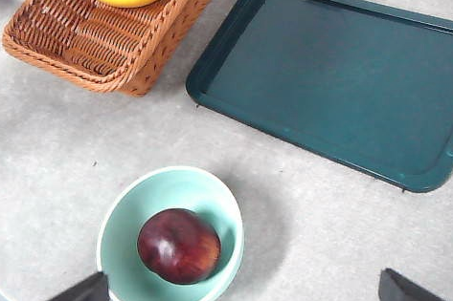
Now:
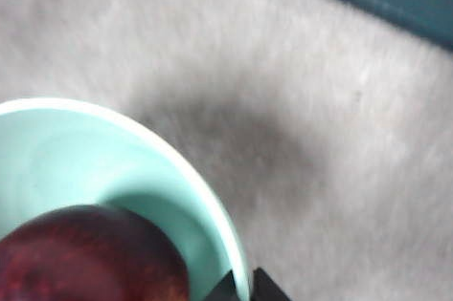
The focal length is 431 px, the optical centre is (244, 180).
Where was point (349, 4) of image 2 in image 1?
[277, 138]
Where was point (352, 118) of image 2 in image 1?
[279, 180]
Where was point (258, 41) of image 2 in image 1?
[241, 152]
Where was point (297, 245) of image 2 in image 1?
[256, 233]
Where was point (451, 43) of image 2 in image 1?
[314, 150]
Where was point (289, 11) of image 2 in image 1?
[254, 140]
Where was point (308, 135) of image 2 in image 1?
[261, 187]
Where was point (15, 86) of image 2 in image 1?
[133, 174]
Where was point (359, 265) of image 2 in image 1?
[282, 239]
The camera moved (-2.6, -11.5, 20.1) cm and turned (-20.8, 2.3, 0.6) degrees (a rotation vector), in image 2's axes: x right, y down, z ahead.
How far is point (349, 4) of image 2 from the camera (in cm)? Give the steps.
Match in image 1: (277, 138)
Lens distortion: small
Corrected for the turn = (277, 138) rotated by (20.8, -2.3, -0.6) degrees = (261, -34)
Shift in x = 261 - 349 = -88 px
Pixels from centre = 261 - 244 = 17 px
Depth = (focal length * move right - pixels from centre * move ahead) / shift = (431 * (-2.6) - 17 * 20.1) / (-88) = (-1120.6 - 341.7) / (-88) = -1462.3 / (-88) = 16.6 cm
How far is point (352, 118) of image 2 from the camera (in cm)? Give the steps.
Match in image 1: (279, 180)
Lens distortion: small
Corrected for the turn = (279, 180) rotated by (20.8, -2.3, -0.6) degrees = (262, 16)
Shift in y = 16 - 118 = -102 px
Pixels from centre = 16 - 180 = -164 px
Depth = (focal length * move down - pixels from centre * move ahead) / shift = (431 * (-11.5) - (-164) * 20.1) / (-102) = (-4956.5 - (-3296.4)) / (-102) = -1660.1 / (-102) = 16.3 cm
